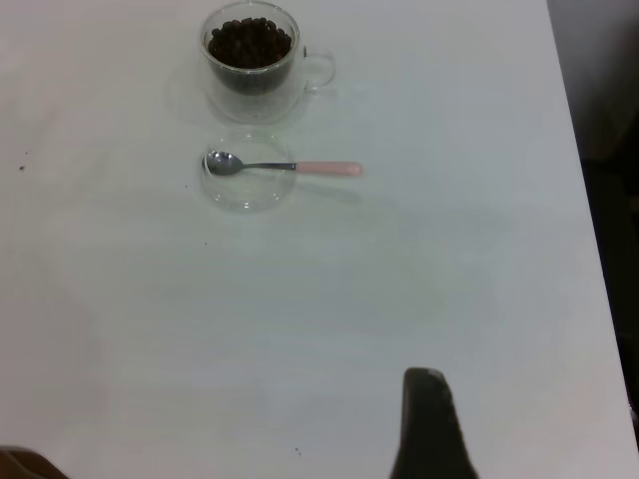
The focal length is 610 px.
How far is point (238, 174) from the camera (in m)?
0.545
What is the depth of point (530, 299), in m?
0.496
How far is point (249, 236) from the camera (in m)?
0.515
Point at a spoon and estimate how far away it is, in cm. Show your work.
Position in the image: (223, 164)
Endpoints: (203, 163), (357, 163)
Size in pixels = 357 - 203 = 154 px
Real size: about 13.9 cm
Distance from the camera = focal length * real size / size in pixels = 610 * 13.9 / 154 = 55.1 cm
